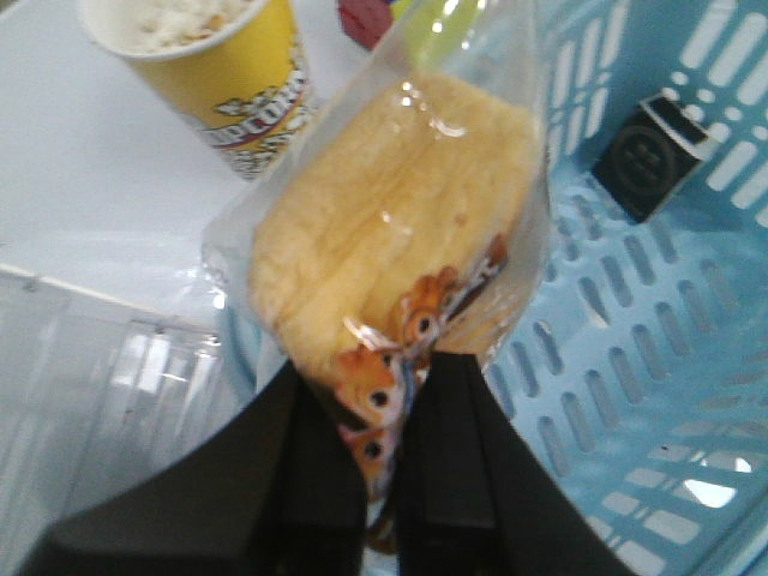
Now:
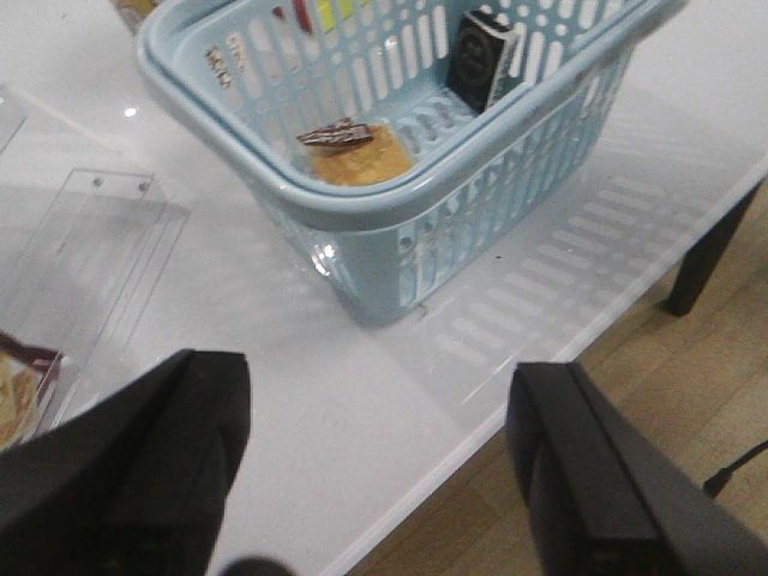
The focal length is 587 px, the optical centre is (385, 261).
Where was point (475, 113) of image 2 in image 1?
[632, 220]
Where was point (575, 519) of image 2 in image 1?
on the gripper
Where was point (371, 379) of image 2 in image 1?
out of view
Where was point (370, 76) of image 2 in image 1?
hidden
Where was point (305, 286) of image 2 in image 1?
hidden
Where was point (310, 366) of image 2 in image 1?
out of view
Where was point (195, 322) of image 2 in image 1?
hidden
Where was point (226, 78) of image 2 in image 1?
hidden
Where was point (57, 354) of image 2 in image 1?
out of view
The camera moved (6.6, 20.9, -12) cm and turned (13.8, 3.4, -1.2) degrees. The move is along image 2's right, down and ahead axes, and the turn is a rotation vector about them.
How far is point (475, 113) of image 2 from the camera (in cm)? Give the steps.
Same point in image 1: (632, 220)
Lens distortion: small
Without the rotation = (632, 220) rotated by (-13.8, -3.4, 1.2) degrees = (594, 367)
Disparity in y = 367 − 113 = 254 px
Pixels from centre = 367 − 261 = 106 px
Depth = (focal length × move down − pixels from centre × move ahead) / disparity = (587 × 20.9 − 106 × (-12)) / 254 = (12268.3 − (-1272)) / 254 = 13540.3 / 254 = 53.3 cm
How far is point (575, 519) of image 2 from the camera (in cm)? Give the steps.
Same point in image 1: it moves with the camera, so can't triangulate
Estimated depth ≈ 7.5 cm
